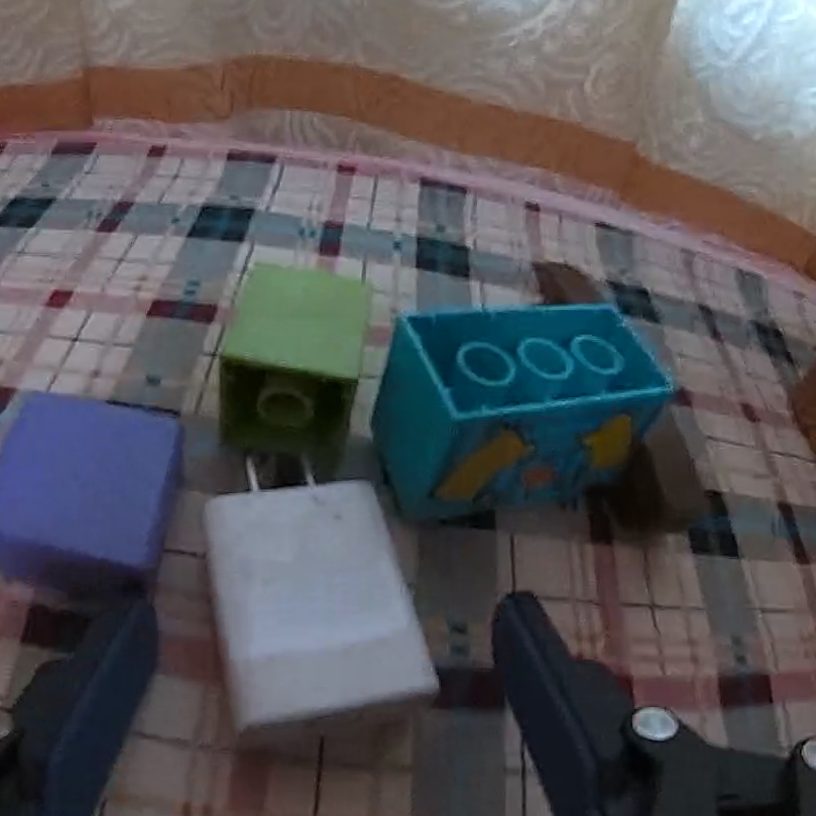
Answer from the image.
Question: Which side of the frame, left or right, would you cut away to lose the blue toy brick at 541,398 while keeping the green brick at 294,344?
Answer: right

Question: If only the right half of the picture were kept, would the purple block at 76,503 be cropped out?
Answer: yes

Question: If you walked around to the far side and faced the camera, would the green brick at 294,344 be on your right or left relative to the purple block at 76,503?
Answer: left

